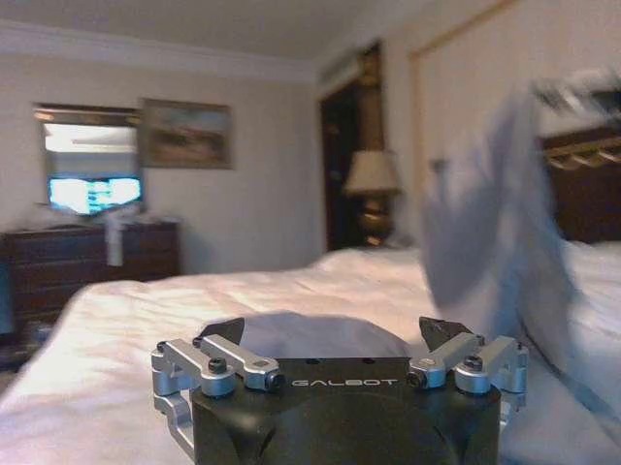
1. The surface at (404, 330) and the surface at (385, 254): distance?
Looks like 106 cm.
2. i need the depth for the surface at (9, 179)
Somewhere near 300 cm.
3. Depth of the surface at (260, 146) from the viewer?
The surface at (260, 146) sits about 390 cm away.
4. I'm trying to figure out if the surface at (404, 330) or the surface at (385, 254) is closer to the camera. Which?
The closer one is the surface at (404, 330).
5. If I'm looking through this camera, how far away is the surface at (409, 41)?
278 cm or so.
6. Would the surface at (274, 192) be more than 1000 cm from the camera in this shot? Return a boolean.
False
7. Is the gap between the camera and the surface at (165, 213) smaller than 740 cm? Return a boolean.
True
